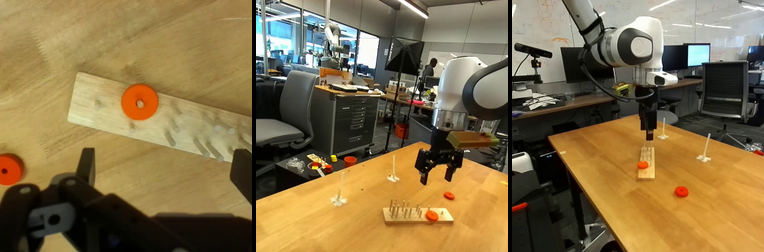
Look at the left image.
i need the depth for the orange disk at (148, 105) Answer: 26 cm.
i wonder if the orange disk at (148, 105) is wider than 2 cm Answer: Yes.
